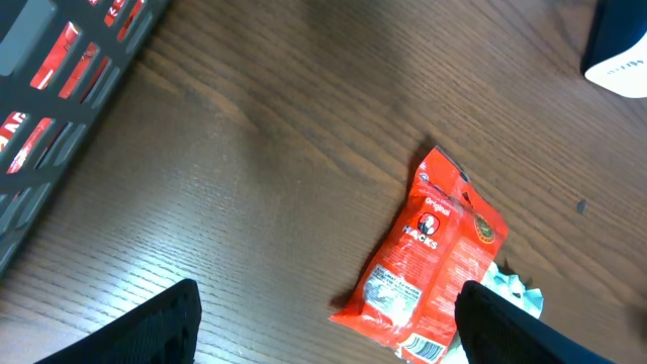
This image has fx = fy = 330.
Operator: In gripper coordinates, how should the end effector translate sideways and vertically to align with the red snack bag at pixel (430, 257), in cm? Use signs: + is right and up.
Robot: (8.3, -9.6)
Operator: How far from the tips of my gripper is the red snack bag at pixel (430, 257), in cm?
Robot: 18.7
